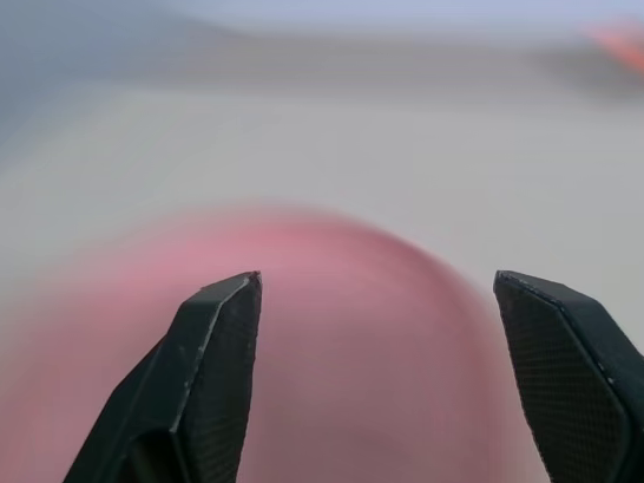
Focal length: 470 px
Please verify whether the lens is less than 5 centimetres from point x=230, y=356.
no
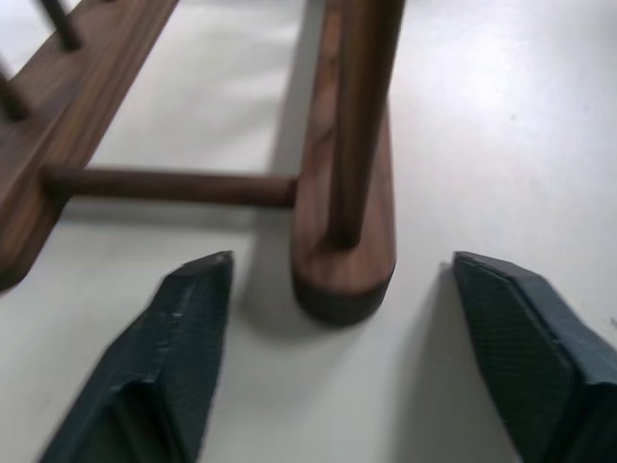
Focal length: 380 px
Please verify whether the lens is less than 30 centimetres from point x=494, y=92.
yes
